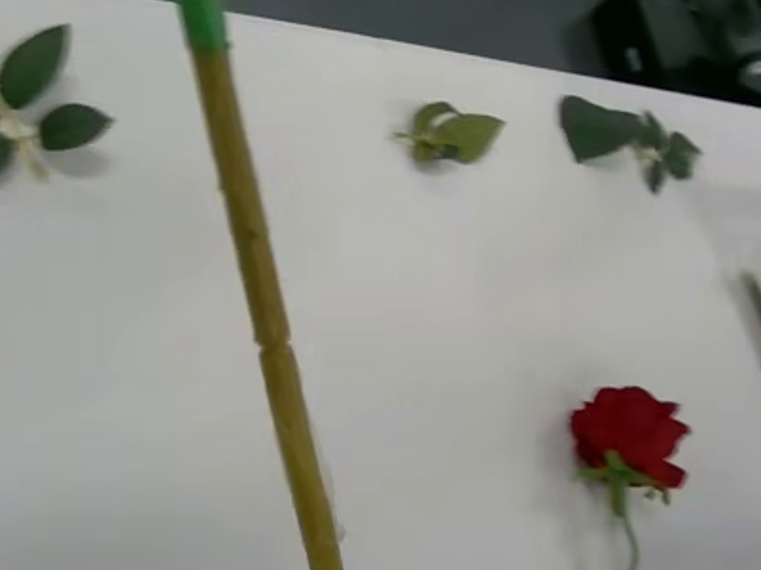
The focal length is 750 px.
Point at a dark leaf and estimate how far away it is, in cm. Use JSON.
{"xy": [38, 63], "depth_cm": 44.1}
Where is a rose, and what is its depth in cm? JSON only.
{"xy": [644, 432], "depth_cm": 55.2}
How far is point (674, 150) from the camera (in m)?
0.887
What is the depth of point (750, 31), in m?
2.327
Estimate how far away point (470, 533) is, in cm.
50.7
